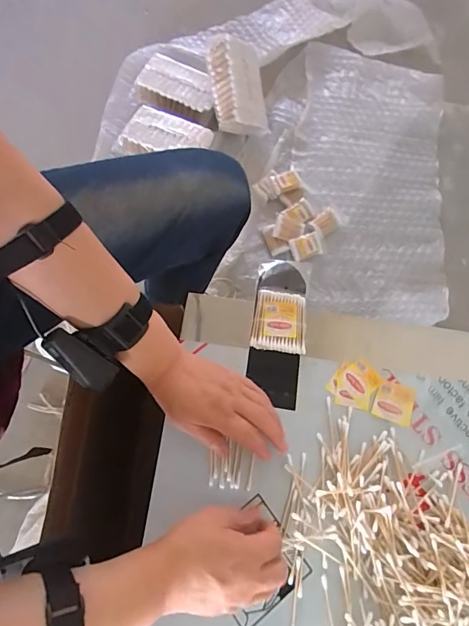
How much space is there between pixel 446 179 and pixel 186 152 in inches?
32.72

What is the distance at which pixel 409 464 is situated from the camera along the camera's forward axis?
462mm

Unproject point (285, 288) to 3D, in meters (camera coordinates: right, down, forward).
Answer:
(0.064, -0.031, 0.527)

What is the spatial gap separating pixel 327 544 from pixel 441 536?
0.383ft

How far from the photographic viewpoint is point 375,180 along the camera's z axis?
42.49 inches

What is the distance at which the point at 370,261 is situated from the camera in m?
1.019

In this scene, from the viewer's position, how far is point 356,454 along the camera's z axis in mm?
462

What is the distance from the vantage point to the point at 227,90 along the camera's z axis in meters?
1.024

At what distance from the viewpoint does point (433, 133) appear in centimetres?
110.3

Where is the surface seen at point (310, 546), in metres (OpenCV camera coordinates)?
(0.080, 0.244, 0.439)

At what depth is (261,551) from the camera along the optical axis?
0.378 m

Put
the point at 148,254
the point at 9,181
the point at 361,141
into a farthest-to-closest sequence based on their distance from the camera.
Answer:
1. the point at 361,141
2. the point at 148,254
3. the point at 9,181

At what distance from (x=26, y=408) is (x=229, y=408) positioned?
65.3 cm

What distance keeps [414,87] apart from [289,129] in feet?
1.225

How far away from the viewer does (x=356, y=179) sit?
1.081m

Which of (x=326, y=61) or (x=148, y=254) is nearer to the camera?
(x=148, y=254)

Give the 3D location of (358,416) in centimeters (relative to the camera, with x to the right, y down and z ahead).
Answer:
(14.1, 11.8, 47.8)

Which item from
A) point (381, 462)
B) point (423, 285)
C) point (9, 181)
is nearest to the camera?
point (9, 181)

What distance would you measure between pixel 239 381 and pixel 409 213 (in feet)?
2.671

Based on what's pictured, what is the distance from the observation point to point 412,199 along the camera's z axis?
106.7 centimetres

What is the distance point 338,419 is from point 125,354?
0.247 meters

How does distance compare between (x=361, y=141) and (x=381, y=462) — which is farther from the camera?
(x=361, y=141)

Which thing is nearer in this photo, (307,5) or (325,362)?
(325,362)
